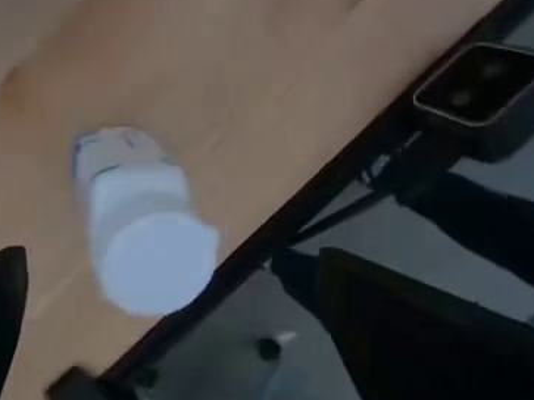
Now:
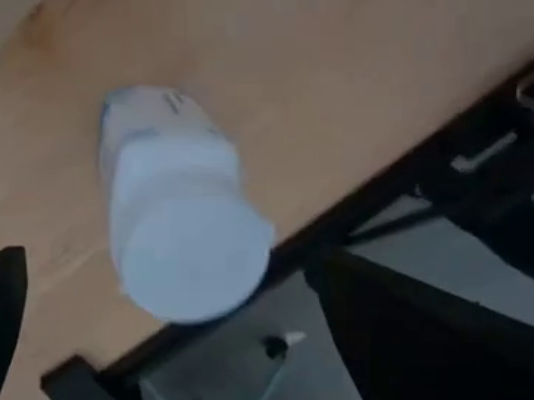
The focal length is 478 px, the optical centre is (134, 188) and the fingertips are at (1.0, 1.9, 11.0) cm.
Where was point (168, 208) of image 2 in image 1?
[133, 225]
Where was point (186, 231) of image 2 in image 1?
[149, 242]
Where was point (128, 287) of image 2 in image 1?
[108, 291]
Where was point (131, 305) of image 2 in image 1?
[112, 306]
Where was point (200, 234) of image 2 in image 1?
[161, 244]
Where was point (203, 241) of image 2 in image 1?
[164, 249]
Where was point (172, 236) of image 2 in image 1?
[139, 247]
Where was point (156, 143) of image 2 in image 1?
[120, 176]
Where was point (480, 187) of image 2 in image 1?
[402, 175]
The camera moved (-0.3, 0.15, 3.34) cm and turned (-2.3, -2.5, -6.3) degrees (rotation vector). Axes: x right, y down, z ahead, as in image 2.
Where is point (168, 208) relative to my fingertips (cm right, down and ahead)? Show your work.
Match in image 1: (133, 225)
Lens distortion: small
With the camera's turn undone = (133, 225) rotated by (2.3, 2.5, 6.3) degrees = (151, 207)
Parallax in x = 151 - 168 = -17 px
Pixels from centre = 151 - 134 = 17 px
Depth = (focal length × move right - pixels from centre × move ahead) / parallax = (478 × (-0.3) - 17 × 3.34) / (-17) = (-143.4 - 56.78) / (-17) = -200.18 / (-17) = 11.8 cm
Right of the camera = (x - centre x) × depth / focal length = (168 - 134) × 11.8 / 478 = 0.8 cm
Down from the camera = (y - centre y) × depth / focal length = (208 - 188) × 11.8 / 478 = 0.5 cm
From the fingertips = (right, down, depth) - fingertips = (0.8, 0.5, 11.8) - (1.0, 1.9, 11.0) = (-0.2, -1.4, 0.8) cm
Between the fingers? maybe
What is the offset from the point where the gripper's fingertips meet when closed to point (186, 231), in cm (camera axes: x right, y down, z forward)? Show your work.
Match in image 1: (149, 242)
Lens distortion: small
With the camera's turn undone = (149, 242) rotated by (2.3, 2.5, 6.3) degrees = (165, 225)
Parallax in x = 165 - 186 = -21 px
Pixels from centre = 165 - 134 = 31 px
Depth = (focal length × move right - pixels from centre × move ahead) / parallax = (478 × (-0.3) - 31 × 3.34) / (-21) = (-143.4 - 103.54) / (-21) = -246.94 / (-21) = 11.8 cm
Right of the camera = (x - centre x) × depth / focal length = (186 - 134) × 11.8 / 478 = 1.3 cm
Down from the camera = (y - centre y) × depth / focal length = (231 - 188) × 11.8 / 478 = 1.1 cm
From the fingertips = (right, down, depth) - fingertips = (1.3, 1.1, 11.8) - (1.0, 1.9, 11.0) = (0.3, -0.8, 0.8) cm
Between the fingers? maybe
